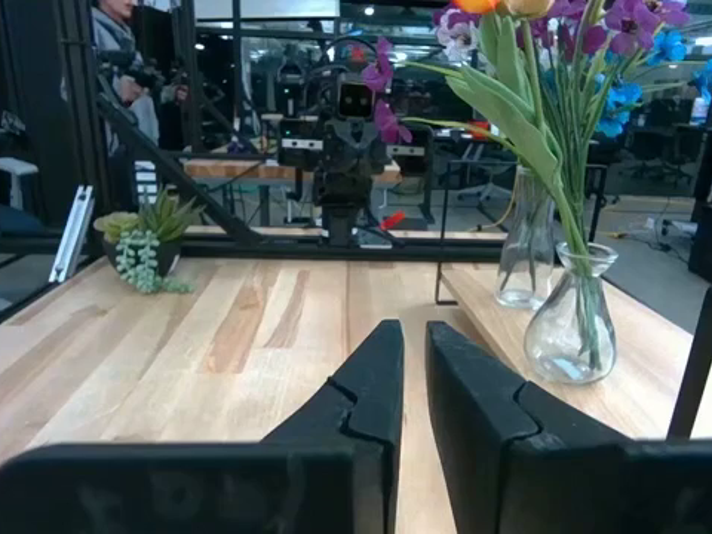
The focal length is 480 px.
additional distance the surface at (70, 295) beyond the surface at (383, 381) - 53.8cm
spatial distance the surface at (70, 295) to the surface at (383, 381) - 64.7cm
camera depth of the surface at (321, 416) - 6.5cm
